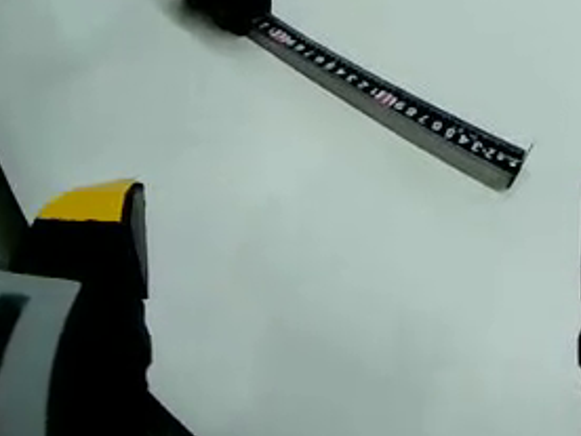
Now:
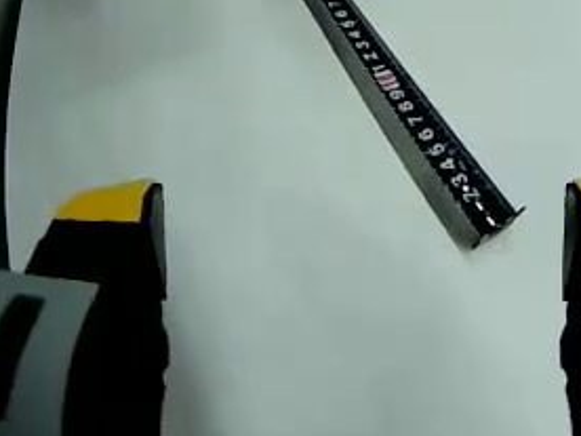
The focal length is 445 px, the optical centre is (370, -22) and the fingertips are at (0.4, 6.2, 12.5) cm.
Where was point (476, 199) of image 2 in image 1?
[496, 153]
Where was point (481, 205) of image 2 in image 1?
[500, 156]
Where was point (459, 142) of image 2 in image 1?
[466, 122]
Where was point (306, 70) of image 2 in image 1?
[313, 113]
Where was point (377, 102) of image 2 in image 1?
[387, 116]
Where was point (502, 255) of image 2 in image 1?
[525, 186]
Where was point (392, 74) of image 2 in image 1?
[387, 92]
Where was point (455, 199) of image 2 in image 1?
[481, 159]
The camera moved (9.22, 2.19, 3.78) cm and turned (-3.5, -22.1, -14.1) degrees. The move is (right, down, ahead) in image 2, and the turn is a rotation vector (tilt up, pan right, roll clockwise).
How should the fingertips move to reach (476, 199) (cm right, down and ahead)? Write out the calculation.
Match in image 1: (496, 153)
Lens distortion: large, but it mostly cancels out here
Without the rotation = (496, 153) rotated by (3.5, 22.1, 14.1) degrees = (651, 204)
Disparity in x = 651 - 476 = 175 px
Pixels from centre = 651 - 370 = 281 px
Depth = (focal length * move right - pixels from centre * move ahead) / disparity = (445 * 9.22 - 281 * 3.78) / 175 = (4102.9 - 1062.18) / 175 = 3040.72 / 175 = 17.4 cm
Right of the camera ≈ 4.7 cm
Down from the camera ≈ 9.7 cm
Offset = (right, down, depth) - fingertips = (4.7, 9.7, 17.4) - (0.4, 6.2, 12.5) = (4.3, 3.5, 4.9) cm
Between the fingers? no
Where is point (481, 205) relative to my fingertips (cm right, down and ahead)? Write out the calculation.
Match in image 1: (500, 156)
Lens distortion: large, but it mostly cancels out here
Without the rotation = (500, 156) rotated by (3.5, 22.1, 14.1) degrees = (655, 210)
Disparity in x = 655 - 481 = 174 px
Pixels from centre = 655 - 370 = 285 px
Depth = (focal length * move right - pixels from centre * move ahead) / disparity = (445 * 9.22 - 285 * 3.78) / 174 = (4102.9 - 1077.3) / 174 = 3025.6 / 174 = 17.4 cm
Right of the camera ≈ 4.9 cm
Down from the camera ≈ 10.0 cm
Offset = (right, down, depth) - fingertips = (4.9, 10.0, 17.4) - (0.4, 6.2, 12.5) = (4.5, 3.8, 4.9) cm
Between the fingers? no
